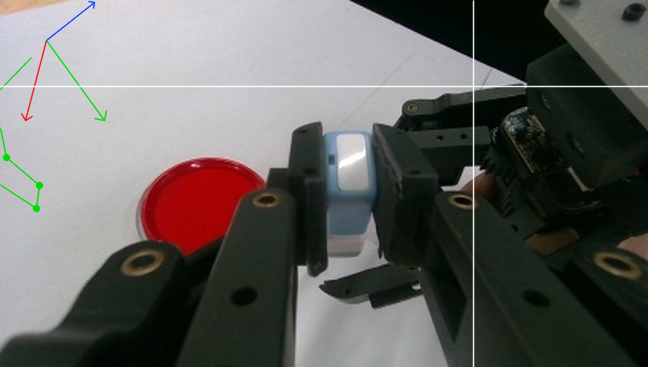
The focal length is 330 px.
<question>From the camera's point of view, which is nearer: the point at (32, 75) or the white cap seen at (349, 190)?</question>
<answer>The white cap seen at (349, 190) is closer.</answer>
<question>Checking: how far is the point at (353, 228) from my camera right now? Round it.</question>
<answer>About 11 centimetres.</answer>
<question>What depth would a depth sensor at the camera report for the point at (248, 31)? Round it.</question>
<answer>Roughly 36 centimetres from the viewpoint.</answer>
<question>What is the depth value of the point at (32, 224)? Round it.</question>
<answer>It's about 18 centimetres away.</answer>
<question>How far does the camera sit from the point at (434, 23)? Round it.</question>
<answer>Looks like 59 centimetres.</answer>
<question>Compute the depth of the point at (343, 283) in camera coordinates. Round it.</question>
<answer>The camera is 13 centimetres from the point at (343, 283).</answer>
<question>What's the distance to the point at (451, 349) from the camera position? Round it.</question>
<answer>7 centimetres, roughly.</answer>
